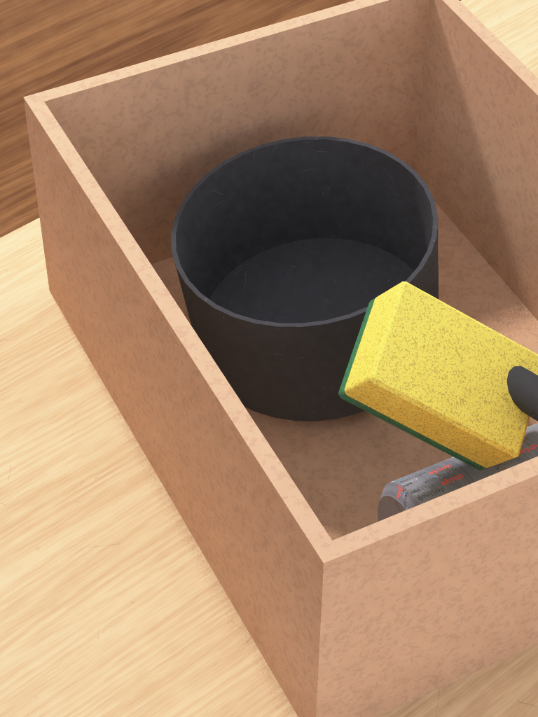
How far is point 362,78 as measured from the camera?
3.656ft

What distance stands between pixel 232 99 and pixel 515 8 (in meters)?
0.395

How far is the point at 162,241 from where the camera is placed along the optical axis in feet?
3.712

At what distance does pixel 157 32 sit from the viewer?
5.249ft

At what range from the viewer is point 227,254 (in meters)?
1.110

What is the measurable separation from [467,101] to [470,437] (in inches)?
12.06

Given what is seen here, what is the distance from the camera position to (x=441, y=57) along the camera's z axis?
1104mm

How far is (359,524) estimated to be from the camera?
0.983m

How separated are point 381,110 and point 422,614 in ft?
1.433

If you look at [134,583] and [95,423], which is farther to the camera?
[95,423]

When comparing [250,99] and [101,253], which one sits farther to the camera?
[250,99]

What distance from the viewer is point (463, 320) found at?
2.921ft

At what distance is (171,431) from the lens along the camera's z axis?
3.087ft

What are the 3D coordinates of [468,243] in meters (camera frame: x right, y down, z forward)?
(0.144, -0.083, 1.158)

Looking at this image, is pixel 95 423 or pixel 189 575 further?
pixel 95 423

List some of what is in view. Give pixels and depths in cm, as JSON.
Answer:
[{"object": "pot", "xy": [304, 266], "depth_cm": 111.8}]

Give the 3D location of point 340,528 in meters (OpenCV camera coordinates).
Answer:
(0.044, 0.105, 0.981)

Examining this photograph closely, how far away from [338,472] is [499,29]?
1.652 ft
